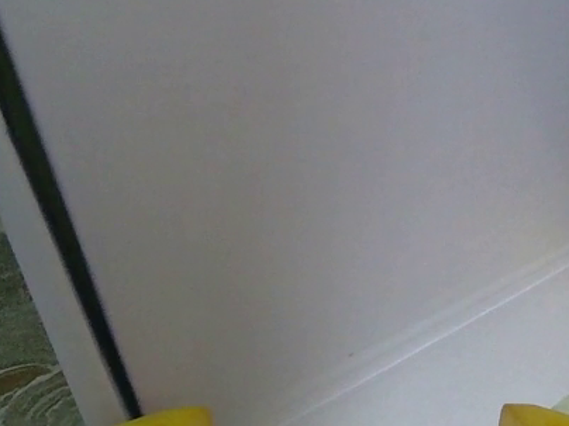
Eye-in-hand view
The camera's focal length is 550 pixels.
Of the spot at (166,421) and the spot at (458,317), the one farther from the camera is the spot at (458,317).
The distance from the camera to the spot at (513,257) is 0.13 meters.
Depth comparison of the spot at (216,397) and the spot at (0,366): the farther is the spot at (0,366).
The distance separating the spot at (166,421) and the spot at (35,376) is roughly 0.06 meters.
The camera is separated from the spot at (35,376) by 0.13 meters.
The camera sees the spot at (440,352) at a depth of 0.12 meters.
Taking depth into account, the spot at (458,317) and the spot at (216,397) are 0.06 meters apart.
